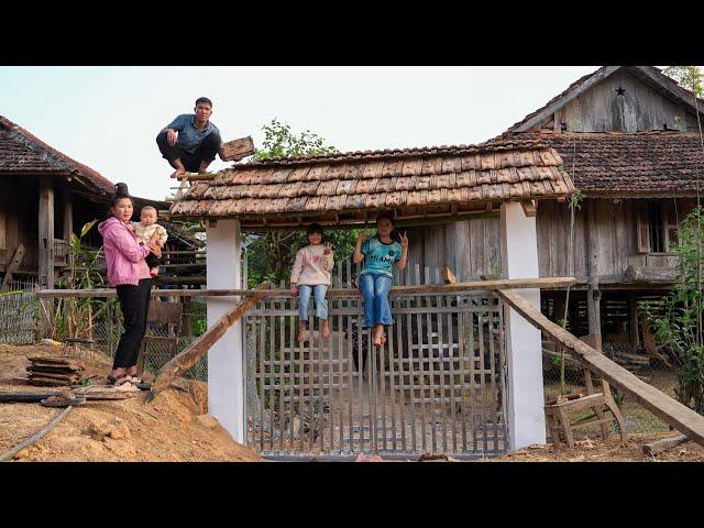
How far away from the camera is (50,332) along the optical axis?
435 inches

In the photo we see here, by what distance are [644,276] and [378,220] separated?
9.24 metres

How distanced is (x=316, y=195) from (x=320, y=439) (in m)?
2.84

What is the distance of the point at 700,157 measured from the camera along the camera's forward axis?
13.6 meters

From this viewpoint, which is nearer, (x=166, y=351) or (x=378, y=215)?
(x=378, y=215)

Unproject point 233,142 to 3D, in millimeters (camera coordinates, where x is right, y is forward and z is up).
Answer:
(-1483, 7340, 1525)

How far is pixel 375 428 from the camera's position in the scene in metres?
6.82

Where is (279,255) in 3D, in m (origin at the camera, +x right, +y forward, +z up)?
(-1.44, 11.71, 0.17)

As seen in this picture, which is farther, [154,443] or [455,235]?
[455,235]

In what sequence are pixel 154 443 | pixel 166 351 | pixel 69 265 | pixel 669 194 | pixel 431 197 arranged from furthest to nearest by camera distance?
pixel 69 265, pixel 669 194, pixel 166 351, pixel 431 197, pixel 154 443

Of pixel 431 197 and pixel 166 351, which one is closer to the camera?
pixel 431 197

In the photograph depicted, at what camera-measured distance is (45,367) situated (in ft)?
24.0

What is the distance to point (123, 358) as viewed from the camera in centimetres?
602

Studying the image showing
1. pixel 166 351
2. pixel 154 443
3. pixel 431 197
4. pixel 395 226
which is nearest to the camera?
pixel 154 443

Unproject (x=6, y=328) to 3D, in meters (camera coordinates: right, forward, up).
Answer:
(-6.85, 11.59, -1.27)

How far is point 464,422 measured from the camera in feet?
22.0

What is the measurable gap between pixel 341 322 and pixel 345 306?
25 cm

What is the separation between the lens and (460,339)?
662 centimetres

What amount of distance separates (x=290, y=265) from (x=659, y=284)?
28.2ft

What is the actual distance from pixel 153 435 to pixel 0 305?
27.1 ft

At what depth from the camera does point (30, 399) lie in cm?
575

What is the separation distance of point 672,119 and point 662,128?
36 centimetres

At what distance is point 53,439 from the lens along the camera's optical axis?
4621 mm
